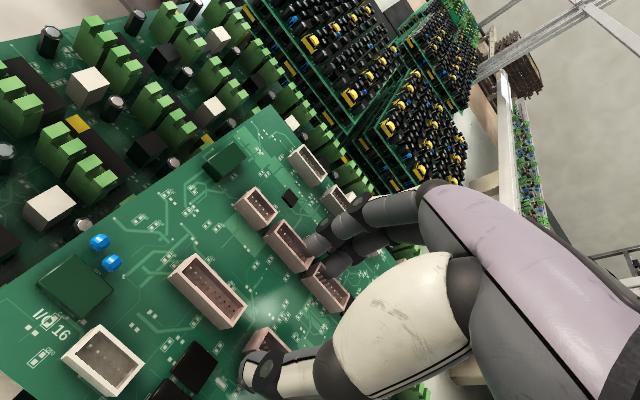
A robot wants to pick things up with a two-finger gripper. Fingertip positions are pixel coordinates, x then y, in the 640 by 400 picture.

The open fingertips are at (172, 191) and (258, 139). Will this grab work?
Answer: Yes

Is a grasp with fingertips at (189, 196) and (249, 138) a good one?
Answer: Yes

